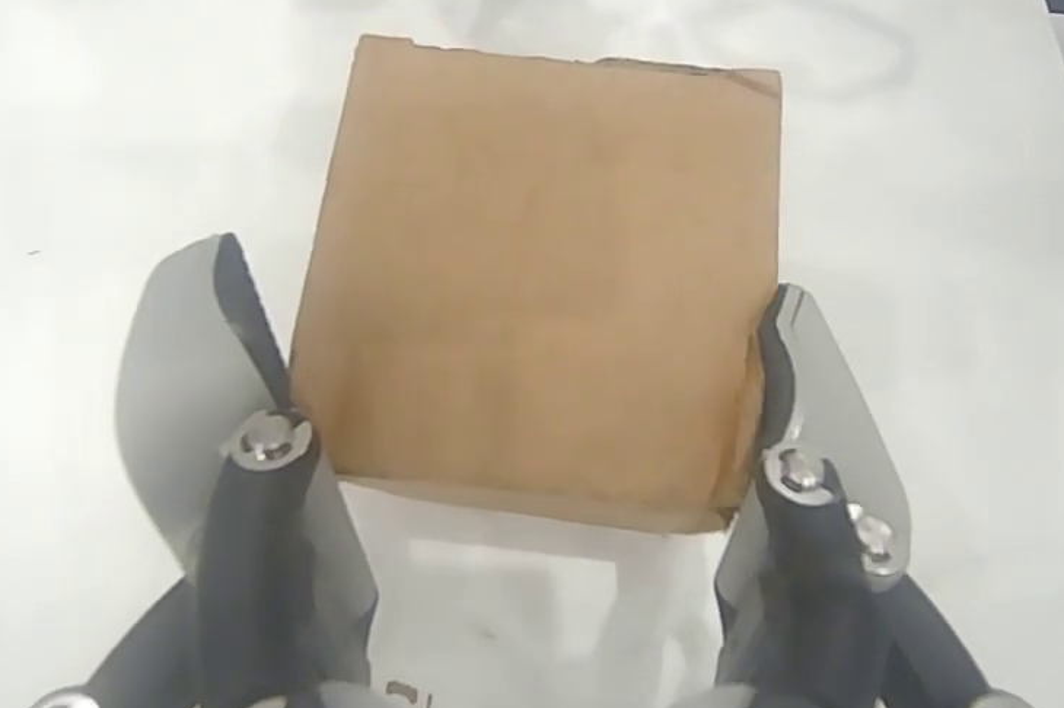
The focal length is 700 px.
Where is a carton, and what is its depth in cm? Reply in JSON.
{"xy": [541, 284], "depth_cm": 12.0}
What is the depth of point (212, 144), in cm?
22.4
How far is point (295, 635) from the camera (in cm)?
6.8
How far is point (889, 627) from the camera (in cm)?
7.6
